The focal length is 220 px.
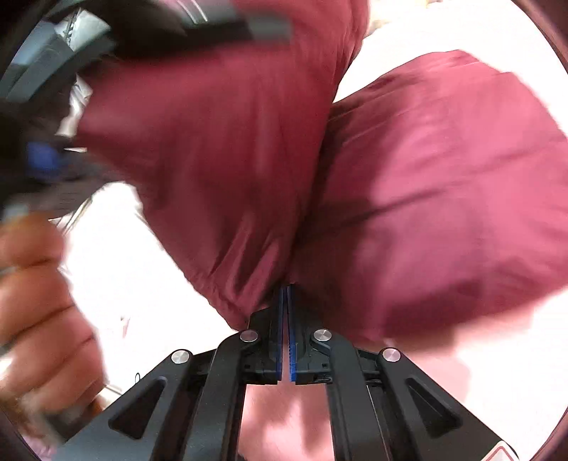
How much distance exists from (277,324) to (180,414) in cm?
5.4

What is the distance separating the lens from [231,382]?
5.4 centimetres

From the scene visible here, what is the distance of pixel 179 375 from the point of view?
0.055m

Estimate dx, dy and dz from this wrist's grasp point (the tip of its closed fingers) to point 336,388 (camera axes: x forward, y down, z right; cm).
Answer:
(-7.7, 0.7, 1.4)

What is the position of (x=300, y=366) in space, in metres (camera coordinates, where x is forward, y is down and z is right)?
(0.065, 0.043, 0.005)

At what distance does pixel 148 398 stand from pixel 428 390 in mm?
88

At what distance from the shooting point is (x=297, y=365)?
0.066 meters

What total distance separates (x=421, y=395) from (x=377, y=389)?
1.7cm

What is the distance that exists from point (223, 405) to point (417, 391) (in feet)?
0.198

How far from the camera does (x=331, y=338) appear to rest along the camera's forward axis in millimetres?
74

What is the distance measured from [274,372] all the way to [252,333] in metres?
0.018

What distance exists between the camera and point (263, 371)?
0.064 meters

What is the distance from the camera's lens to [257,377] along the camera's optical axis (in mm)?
65

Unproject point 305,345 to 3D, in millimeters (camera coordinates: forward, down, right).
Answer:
(74, 39, 7)

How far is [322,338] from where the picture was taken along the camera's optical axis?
0.242 feet

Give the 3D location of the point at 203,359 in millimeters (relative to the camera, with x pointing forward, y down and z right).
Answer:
(69, 45, -30)

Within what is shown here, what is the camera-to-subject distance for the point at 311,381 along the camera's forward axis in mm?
65

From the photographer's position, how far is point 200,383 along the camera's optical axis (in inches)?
2.41
